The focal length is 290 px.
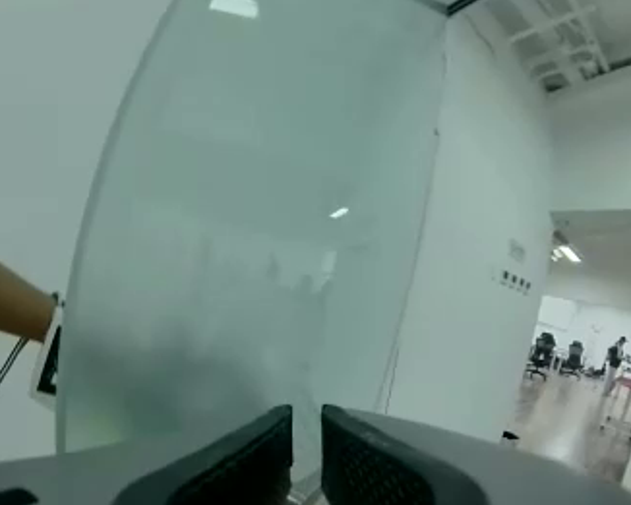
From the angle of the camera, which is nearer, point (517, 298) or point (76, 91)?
point (76, 91)

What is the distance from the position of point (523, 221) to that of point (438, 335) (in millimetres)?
1079

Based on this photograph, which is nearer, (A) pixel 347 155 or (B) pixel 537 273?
(A) pixel 347 155

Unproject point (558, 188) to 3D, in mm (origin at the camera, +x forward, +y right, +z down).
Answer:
(1971, 1971, -529)

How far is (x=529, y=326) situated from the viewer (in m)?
1.84

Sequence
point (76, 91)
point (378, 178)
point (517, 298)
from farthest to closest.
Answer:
point (517, 298)
point (378, 178)
point (76, 91)

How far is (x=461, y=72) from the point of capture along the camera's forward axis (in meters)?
1.35

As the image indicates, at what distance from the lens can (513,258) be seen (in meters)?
1.64

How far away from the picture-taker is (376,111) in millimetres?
1086

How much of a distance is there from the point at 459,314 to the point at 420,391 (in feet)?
1.40

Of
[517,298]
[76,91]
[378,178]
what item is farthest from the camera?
[517,298]

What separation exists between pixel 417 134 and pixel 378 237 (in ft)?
1.55

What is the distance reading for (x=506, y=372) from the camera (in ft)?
5.59

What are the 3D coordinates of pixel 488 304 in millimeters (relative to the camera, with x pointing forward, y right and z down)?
(1507, 981, 290)

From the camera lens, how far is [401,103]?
1.12 m

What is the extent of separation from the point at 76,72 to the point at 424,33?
1362 millimetres

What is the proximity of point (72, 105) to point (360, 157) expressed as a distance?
3.191 ft

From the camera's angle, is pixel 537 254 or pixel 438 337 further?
pixel 537 254

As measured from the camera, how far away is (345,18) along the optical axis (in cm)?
105.3

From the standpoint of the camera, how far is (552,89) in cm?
206.3

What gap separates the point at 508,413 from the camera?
5.882ft

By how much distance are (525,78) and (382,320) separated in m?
2.29

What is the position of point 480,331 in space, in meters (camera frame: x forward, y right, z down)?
(1.484, 0.928, 0.438)
